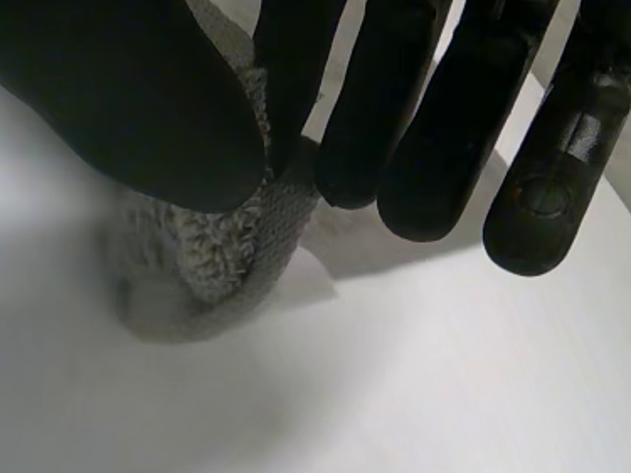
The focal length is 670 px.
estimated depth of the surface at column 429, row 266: 30.3 cm.
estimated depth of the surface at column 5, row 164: 17.9 cm.
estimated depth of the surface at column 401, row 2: 13.6 cm.
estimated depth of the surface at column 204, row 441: 17.1 cm.
